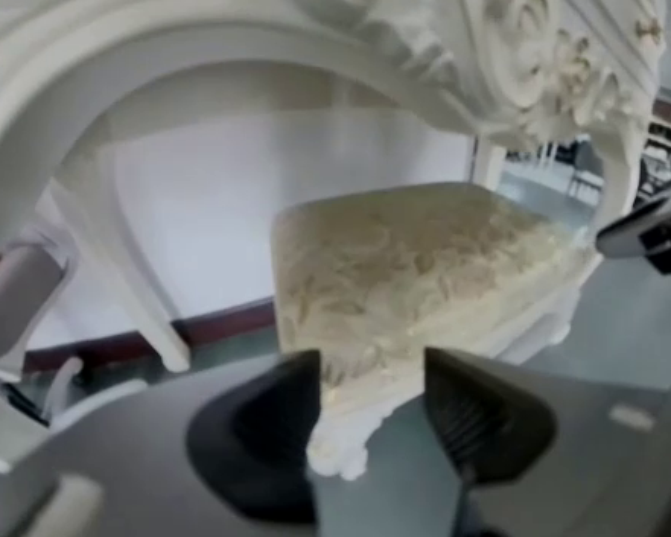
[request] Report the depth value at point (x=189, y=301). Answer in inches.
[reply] ~21.2 in
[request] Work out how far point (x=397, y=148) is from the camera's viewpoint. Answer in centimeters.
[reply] ~47.7 cm
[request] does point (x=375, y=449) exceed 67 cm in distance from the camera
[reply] No
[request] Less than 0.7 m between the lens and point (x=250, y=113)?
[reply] Yes
